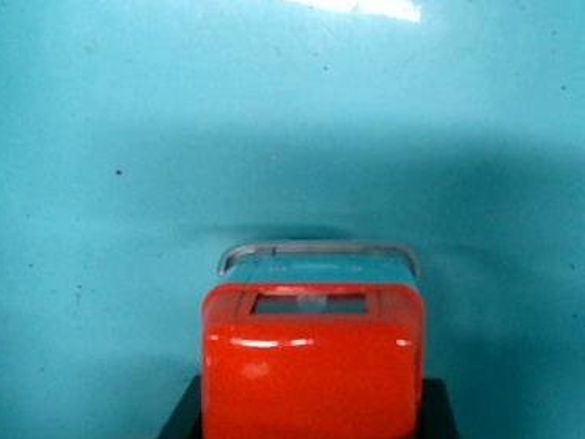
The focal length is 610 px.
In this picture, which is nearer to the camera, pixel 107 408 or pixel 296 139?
pixel 296 139

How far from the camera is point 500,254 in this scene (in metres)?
0.175

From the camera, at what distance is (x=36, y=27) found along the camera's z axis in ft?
0.569

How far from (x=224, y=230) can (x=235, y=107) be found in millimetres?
36

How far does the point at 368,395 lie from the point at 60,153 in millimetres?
114

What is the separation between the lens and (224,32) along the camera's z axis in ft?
0.555

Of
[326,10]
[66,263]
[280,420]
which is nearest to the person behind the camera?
[280,420]

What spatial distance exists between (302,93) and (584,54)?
0.080 meters

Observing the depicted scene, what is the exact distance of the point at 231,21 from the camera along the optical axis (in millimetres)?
168

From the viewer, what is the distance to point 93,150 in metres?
0.180

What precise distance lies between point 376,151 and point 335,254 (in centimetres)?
3.2

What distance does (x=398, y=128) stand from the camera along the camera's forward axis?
17.0 cm

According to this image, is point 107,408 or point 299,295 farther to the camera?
point 107,408

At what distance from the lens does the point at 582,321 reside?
6.99 inches

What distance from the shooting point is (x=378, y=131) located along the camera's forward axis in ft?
0.562

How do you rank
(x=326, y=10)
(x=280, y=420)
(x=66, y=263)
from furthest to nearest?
1. (x=66, y=263)
2. (x=326, y=10)
3. (x=280, y=420)

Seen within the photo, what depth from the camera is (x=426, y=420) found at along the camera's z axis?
0.133 metres

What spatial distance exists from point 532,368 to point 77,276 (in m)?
0.140

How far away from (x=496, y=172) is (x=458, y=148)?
0.043 ft

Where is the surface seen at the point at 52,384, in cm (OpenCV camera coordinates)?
(-7.2, 5.0, 19.7)

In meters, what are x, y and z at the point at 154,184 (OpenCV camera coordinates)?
(-0.039, -0.010, 0.180)

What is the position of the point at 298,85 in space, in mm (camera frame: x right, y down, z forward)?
(2, -38, 171)

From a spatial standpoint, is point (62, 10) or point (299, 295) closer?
point (299, 295)
